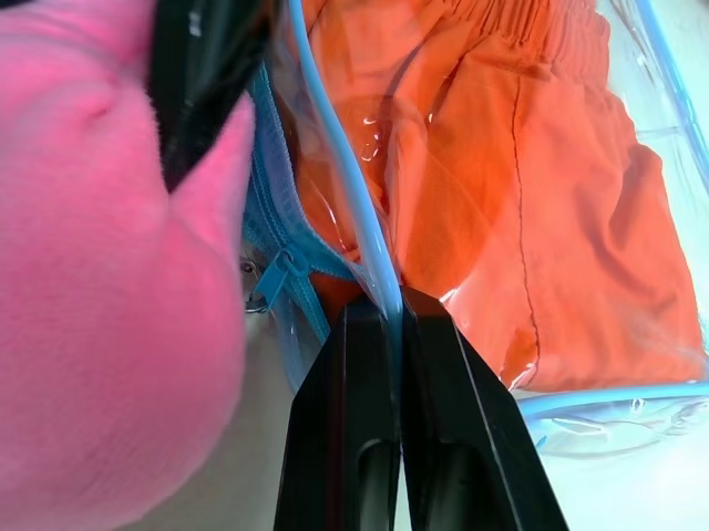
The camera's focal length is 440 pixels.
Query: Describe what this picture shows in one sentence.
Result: A black gripper holds the blue edging of a clear zippered pouch with wrinkled orange fabric inside, next to something pink and plush on a pale surface.
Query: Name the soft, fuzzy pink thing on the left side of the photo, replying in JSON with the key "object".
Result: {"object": "plush item"}
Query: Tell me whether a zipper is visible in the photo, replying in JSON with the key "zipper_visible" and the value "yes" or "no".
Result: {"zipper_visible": "yes"}
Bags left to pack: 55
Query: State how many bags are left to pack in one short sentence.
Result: There are 55 bags left to pack.
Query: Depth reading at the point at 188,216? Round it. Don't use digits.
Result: eight centimetres
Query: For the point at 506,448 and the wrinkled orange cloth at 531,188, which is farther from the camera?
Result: the wrinkled orange cloth at 531,188
